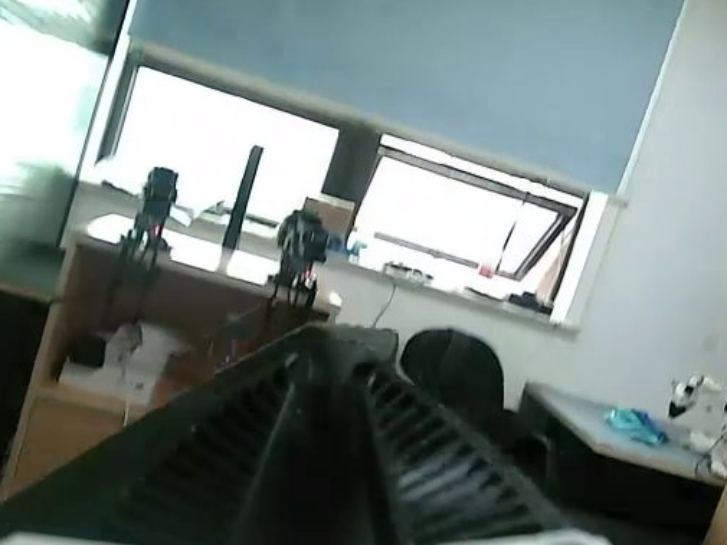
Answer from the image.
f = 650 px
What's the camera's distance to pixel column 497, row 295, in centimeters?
281.6
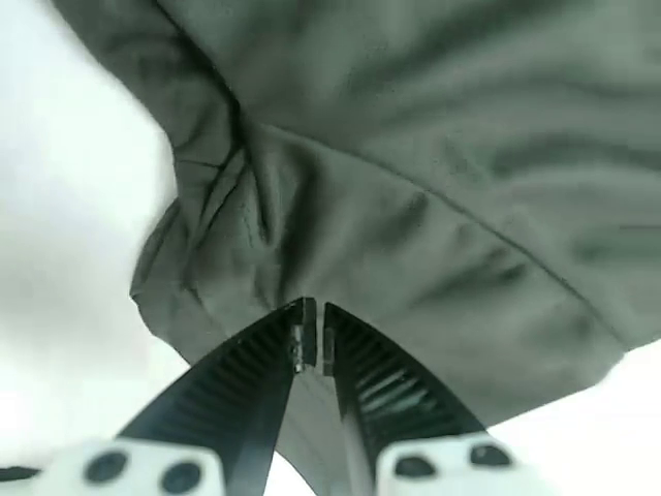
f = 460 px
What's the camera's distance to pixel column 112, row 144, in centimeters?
12.9
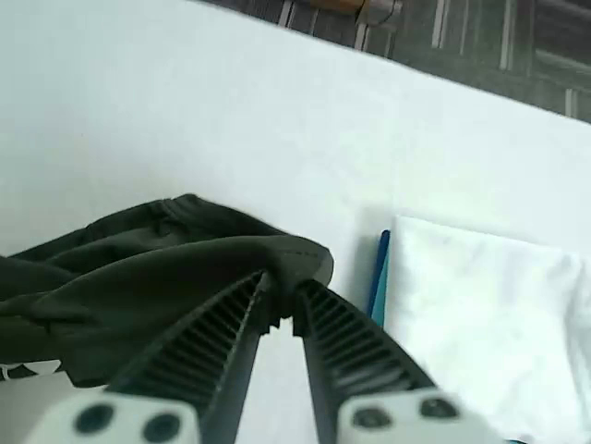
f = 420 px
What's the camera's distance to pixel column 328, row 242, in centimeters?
33.6
